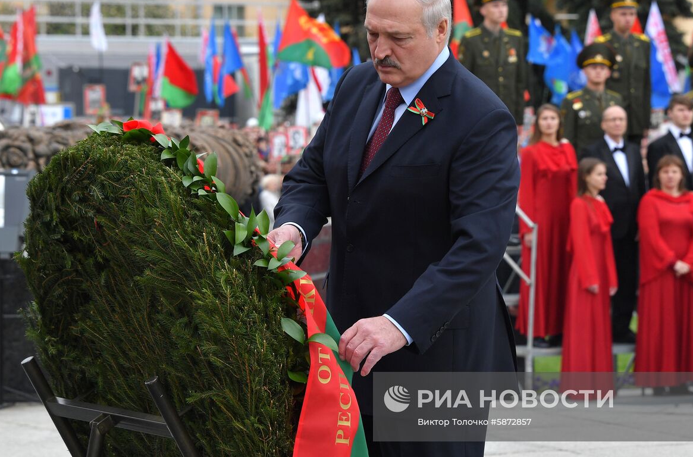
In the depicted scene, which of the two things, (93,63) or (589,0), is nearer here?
(589,0)

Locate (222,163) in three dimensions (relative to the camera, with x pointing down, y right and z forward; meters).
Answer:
(-0.54, -1.03, 9.51)

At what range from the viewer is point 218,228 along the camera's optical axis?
2.43m

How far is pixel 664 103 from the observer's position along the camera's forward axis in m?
16.1

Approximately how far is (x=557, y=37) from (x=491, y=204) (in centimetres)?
1771

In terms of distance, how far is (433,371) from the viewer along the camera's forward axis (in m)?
2.93

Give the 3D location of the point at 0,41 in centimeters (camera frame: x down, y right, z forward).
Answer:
(-402, -744, 2475)

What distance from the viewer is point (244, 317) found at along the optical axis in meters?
2.34

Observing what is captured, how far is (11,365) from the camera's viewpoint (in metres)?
7.90

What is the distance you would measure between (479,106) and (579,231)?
17.7ft

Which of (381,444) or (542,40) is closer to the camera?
(381,444)

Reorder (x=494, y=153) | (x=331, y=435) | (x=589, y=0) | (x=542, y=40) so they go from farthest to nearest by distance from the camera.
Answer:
(x=589, y=0) → (x=542, y=40) → (x=494, y=153) → (x=331, y=435)

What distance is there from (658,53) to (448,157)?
1334 centimetres

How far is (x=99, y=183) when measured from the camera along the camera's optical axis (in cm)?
262

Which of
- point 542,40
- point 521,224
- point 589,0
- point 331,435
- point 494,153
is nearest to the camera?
point 331,435

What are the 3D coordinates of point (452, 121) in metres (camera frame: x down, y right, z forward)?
(-0.27, 0.27, 2.90)

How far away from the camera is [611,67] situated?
9965mm

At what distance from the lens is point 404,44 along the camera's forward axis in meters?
2.78

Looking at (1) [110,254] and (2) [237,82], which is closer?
(1) [110,254]

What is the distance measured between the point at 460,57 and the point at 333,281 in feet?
25.3

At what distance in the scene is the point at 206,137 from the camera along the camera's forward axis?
9906 mm

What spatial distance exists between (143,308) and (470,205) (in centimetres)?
82

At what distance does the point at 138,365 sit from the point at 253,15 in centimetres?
4444
